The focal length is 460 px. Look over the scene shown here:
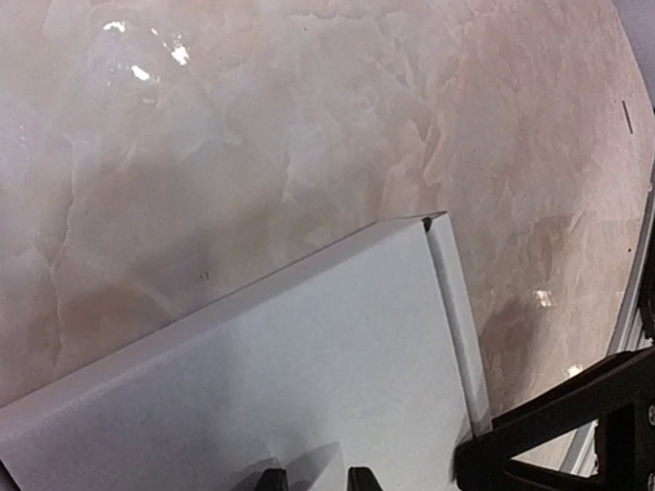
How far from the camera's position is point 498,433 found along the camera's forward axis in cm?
12.1

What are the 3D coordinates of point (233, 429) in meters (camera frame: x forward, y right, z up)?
(0.087, -0.019, -0.038)

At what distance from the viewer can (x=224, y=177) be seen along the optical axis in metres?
0.117

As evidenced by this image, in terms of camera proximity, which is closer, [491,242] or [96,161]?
[96,161]

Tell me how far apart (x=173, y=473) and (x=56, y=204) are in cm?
6.4

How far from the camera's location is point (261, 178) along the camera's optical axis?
0.407 feet

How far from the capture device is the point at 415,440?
0.119 m

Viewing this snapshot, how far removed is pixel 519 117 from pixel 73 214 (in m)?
0.199

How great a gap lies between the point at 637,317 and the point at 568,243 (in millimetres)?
167

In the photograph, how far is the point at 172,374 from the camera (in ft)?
0.265

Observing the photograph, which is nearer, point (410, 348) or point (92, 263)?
point (92, 263)

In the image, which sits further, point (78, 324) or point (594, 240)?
point (594, 240)

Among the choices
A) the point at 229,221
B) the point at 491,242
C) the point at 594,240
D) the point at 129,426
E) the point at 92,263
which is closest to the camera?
the point at 129,426

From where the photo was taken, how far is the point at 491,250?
0.188 m

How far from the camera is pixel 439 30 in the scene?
0.175m

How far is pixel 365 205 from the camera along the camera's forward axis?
0.146 meters

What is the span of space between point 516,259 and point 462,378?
3.48 inches

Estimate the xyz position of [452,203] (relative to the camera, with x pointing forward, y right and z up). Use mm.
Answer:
(173, 48, 16)

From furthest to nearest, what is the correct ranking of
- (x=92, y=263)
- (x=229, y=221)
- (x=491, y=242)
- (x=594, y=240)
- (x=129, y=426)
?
(x=594, y=240) → (x=491, y=242) → (x=229, y=221) → (x=92, y=263) → (x=129, y=426)

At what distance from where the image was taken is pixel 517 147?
20.6 cm

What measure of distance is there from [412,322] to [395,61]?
9.5cm

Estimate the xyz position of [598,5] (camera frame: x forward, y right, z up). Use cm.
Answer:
(32.4, 24.4, 21.5)

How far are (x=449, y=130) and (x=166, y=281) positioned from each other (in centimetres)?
12.2
